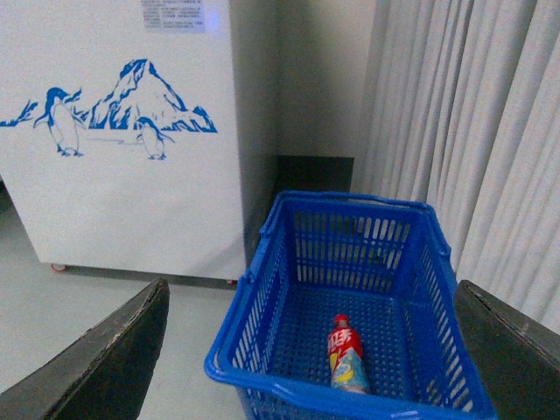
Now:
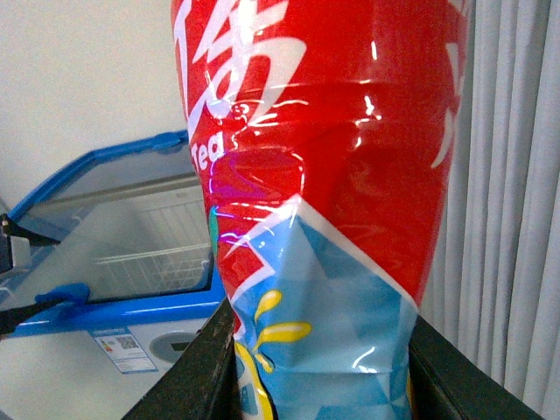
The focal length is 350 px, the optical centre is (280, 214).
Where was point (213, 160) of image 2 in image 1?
moved
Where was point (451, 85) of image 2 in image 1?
moved
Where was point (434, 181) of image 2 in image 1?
moved
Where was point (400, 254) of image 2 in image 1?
moved
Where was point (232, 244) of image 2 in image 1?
moved
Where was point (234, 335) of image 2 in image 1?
moved
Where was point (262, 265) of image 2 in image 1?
moved
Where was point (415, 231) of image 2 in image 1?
moved
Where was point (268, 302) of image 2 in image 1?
moved
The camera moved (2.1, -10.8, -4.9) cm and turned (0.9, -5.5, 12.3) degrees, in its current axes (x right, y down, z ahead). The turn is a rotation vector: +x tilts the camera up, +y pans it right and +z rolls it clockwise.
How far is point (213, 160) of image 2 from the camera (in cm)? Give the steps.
In image 1: it moved, so can't triangulate
Estimated depth: about 6.8 cm
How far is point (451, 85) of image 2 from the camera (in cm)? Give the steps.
In image 1: it moved, so can't triangulate
Estimated depth: about 6.5 cm
